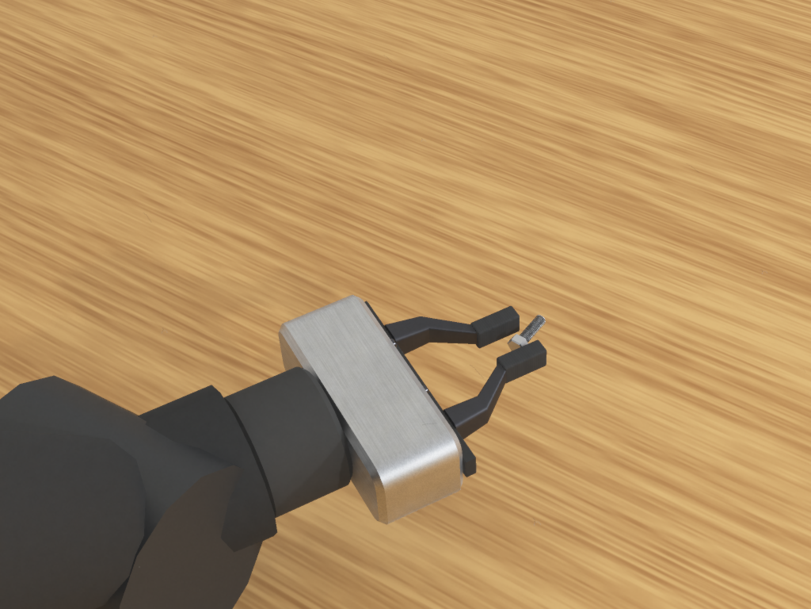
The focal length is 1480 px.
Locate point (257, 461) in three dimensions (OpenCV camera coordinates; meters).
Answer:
(-0.068, 0.073, 0.682)

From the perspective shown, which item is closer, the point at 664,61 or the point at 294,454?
the point at 294,454

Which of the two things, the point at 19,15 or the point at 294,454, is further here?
the point at 19,15

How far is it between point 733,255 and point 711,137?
145 mm

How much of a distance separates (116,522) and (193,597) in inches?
3.71

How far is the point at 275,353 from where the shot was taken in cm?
89.5

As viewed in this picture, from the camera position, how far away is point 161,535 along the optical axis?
2.071 ft

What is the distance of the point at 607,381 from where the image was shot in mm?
873

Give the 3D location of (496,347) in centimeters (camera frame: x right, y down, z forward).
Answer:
(5.6, 2.6, 89.8)

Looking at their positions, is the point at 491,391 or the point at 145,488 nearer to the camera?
the point at 145,488

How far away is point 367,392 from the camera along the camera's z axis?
0.71 metres

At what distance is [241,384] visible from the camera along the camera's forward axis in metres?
0.87

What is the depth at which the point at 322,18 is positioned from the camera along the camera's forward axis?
4.047 feet

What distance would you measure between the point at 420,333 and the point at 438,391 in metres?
0.12

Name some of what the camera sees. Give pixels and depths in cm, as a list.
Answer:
- bolt (527,333): 75.2 cm

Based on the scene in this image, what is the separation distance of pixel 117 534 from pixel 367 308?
201 mm

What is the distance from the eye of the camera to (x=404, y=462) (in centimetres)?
68.0

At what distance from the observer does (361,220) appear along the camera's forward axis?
1.00 meters
